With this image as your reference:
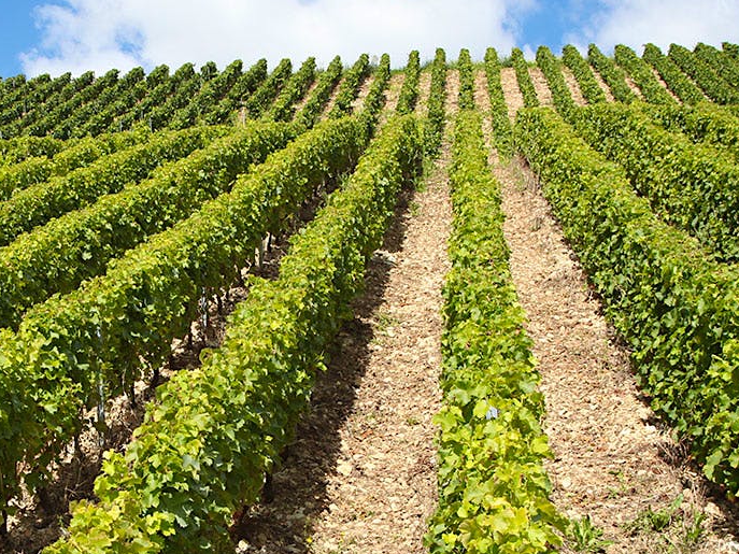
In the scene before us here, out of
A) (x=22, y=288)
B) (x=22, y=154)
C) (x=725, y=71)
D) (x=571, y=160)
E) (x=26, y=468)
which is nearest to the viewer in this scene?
(x=26, y=468)

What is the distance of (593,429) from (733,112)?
2941 centimetres

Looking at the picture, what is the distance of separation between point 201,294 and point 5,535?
6241 mm

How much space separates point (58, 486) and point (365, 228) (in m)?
8.98

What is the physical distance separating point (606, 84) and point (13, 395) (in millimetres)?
51984

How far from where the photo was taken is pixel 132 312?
481 inches

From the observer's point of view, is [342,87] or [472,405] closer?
[472,405]

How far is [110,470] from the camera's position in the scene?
22.7 ft

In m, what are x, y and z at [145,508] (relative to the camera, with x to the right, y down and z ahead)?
(-1.60, 1.66, 7.15)

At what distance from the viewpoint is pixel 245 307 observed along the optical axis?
38.5ft

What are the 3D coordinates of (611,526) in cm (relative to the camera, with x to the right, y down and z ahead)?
(214, 225, 963)

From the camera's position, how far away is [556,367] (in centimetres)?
1411

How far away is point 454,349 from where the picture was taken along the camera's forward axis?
10.9m

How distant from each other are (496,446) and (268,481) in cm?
327

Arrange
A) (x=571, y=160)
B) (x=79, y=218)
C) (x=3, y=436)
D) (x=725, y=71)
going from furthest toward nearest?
(x=725, y=71), (x=571, y=160), (x=79, y=218), (x=3, y=436)

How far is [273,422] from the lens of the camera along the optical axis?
381 inches

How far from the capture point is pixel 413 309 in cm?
1726

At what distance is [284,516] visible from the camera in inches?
389

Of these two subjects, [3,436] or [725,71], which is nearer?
[3,436]

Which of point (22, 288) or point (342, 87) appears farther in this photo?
point (342, 87)

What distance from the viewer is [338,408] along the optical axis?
500 inches

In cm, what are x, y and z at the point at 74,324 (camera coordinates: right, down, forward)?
(-316, 51, 1066)

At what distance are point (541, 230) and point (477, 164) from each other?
4146 millimetres
